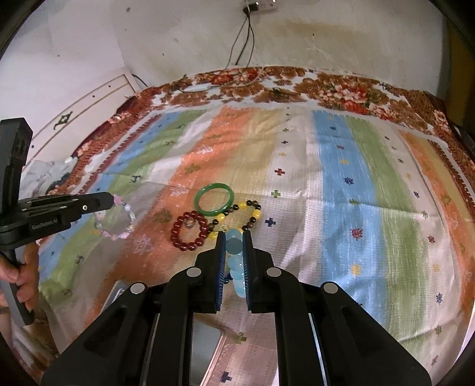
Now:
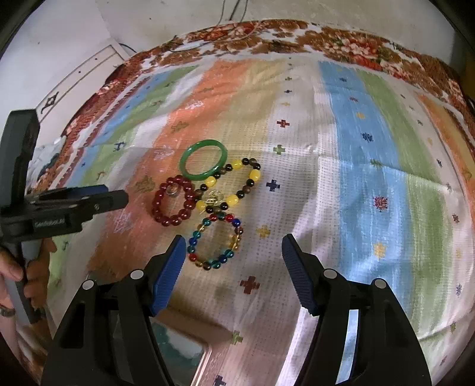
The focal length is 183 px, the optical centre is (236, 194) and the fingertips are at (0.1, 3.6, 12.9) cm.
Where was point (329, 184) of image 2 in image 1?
[314, 221]
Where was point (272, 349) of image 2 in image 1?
[271, 345]
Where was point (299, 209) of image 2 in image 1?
[290, 240]
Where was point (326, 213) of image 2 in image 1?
[311, 243]
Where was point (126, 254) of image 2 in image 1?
[145, 271]
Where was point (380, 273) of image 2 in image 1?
[356, 287]
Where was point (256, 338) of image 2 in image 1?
[257, 337]
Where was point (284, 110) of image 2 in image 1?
[281, 160]
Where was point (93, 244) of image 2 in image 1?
[111, 261]
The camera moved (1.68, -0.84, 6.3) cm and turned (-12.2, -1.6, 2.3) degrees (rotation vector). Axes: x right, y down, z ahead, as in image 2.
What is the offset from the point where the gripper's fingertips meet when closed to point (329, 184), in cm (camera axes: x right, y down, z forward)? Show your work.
Match in image 1: (314, 221)
Lens distortion: small
Corrected for the turn = (314, 221) rotated by (12.2, 1.6, -2.3) degrees = (320, 179)
Shift in x = 320 − 329 = -9 px, too small to triangulate
Depth ≈ 20.2 cm
Right of the camera ≈ 11.3 cm
Down from the camera ≈ -1.2 cm
From the fingertips = (right, down, depth) − fingertips = (11.3, -1.2, 20.2) − (0.1, 3.6, 12.9) = (11.2, -4.8, 7.3) cm
Would the fingertips close on that exact spot? no
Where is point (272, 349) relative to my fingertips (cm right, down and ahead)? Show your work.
Match in image 1: (271, 345)
Lens distortion: noticeable, but triangulation still works here
Corrected for the turn = (271, 345) rotated by (12.2, 1.6, -2.3) degrees = (276, 288)
Shift in y = 288 − 349 = -61 px
Pixels from centre = 288 − 194 = 94 px
Depth = (focal length × move down − pixels from centre × move ahead) / shift = (183 × (-0.84) − 94 × 6.3) / (-61) = (-153.72 − 592.2) / (-61) = -745.92 / (-61) = 12.2 cm
Right of the camera ≈ 3.3 cm
Down from the camera ≈ 14.5 cm
From the fingertips = (right, down, depth) − fingertips = (3.3, 14.5, 12.2) − (0.1, 3.6, 12.9) = (3.2, 10.9, -0.7) cm
Would the fingertips close on that exact spot? no
